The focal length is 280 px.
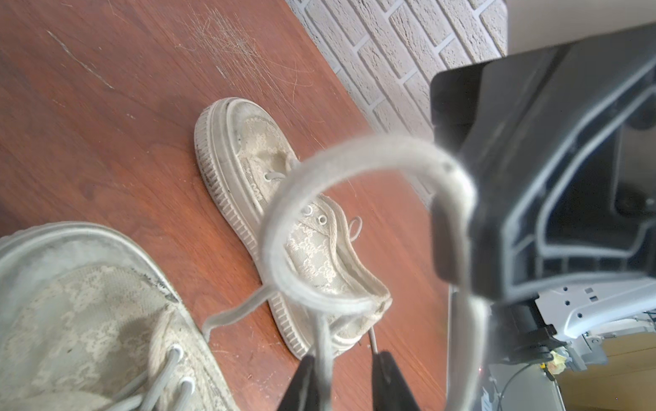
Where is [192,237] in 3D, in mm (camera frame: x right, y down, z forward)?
(-107, 23, 235)

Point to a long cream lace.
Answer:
(380, 150)

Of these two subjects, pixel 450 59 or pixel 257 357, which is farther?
pixel 450 59

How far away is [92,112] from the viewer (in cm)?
22.6

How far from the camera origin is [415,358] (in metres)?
0.373

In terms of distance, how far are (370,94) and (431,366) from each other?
531mm

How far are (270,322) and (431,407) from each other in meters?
0.251

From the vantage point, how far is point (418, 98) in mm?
621

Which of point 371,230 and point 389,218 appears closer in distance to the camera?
point 371,230

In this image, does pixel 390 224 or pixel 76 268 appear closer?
pixel 76 268

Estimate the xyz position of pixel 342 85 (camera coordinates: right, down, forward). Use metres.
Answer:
(0.034, -0.248, 0.622)

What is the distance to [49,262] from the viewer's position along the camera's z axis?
5.19 inches

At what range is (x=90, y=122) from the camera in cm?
22.2

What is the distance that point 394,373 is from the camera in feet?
0.265

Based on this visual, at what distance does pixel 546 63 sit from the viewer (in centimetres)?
7.7

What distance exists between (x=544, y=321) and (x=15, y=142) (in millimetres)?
564

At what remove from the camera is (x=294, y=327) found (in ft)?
0.793
